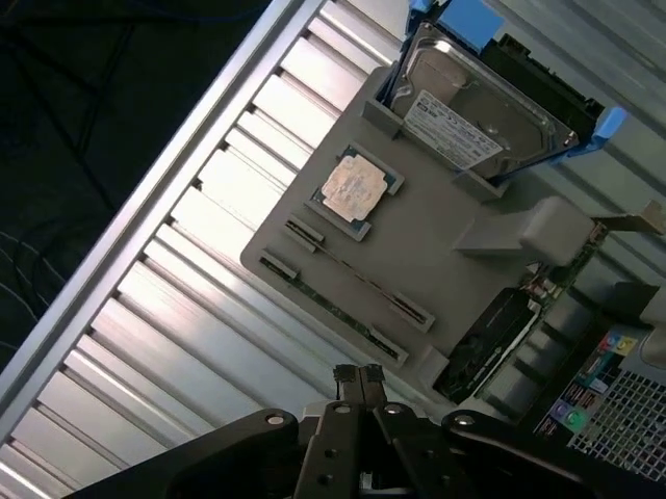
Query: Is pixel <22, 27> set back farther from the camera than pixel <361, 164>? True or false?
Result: True
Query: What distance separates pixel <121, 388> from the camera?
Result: 356 mm
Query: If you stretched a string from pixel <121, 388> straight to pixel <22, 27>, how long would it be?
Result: 1273 mm
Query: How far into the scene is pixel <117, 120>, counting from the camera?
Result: 1149 mm
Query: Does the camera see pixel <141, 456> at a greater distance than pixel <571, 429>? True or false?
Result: True
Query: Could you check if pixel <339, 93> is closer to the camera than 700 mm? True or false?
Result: True
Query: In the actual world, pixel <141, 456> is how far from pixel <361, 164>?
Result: 317 mm
